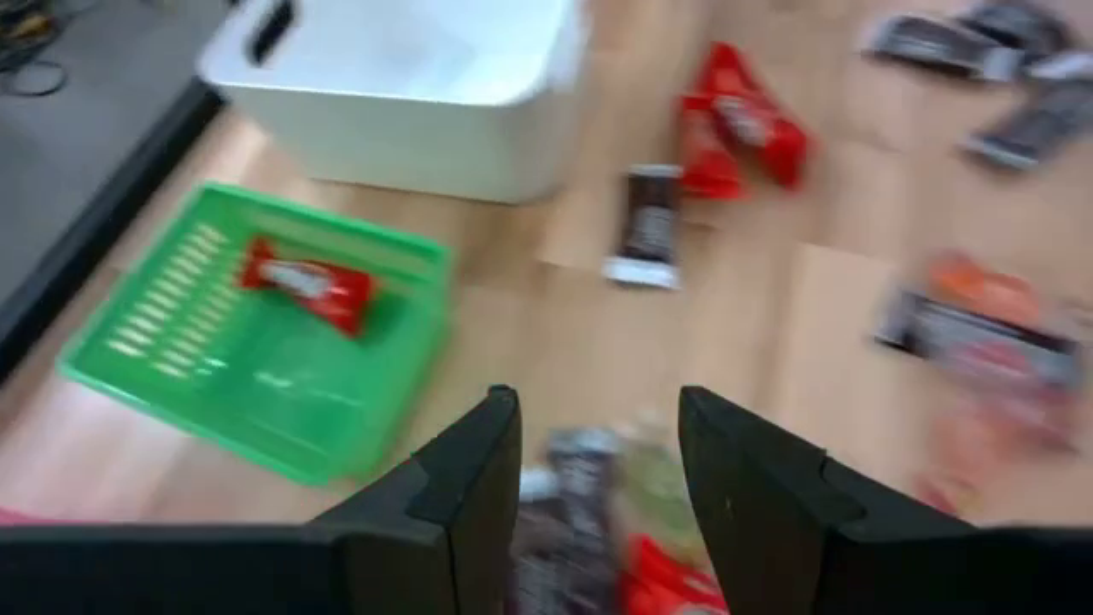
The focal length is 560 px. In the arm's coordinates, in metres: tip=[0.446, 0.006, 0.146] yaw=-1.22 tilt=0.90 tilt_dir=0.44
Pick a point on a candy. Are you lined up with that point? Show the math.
Candy: at (584, 515)
Going straight down, the gripper lands at: (615, 530)
Offset right in the image ≈ -0.012 m
Offset up in the image ≈ 0.005 m
Image right, in the arm's axes = (cos(yaw), sin(yaw)) = (cos(-1.22), sin(-1.22)) = (0.344, -0.939)
Image up, in the arm's axes = (-sin(yaw), cos(yaw)) = (0.939, 0.344)
Move = offset right · image right + offset up · image up = -0.012 · (0.344, -0.939) + 0.005 · (0.939, 0.344) = (0.001, 0.013) m
Target = tip + move = (0.446, 0.006) + (0.001, 0.013) = (0.447, 0.019) m
Distance to move = √(0.001² + 0.013²) = 0.013 m
Lined up (within 0.02 m)? 0.013 < 0.02, so yes
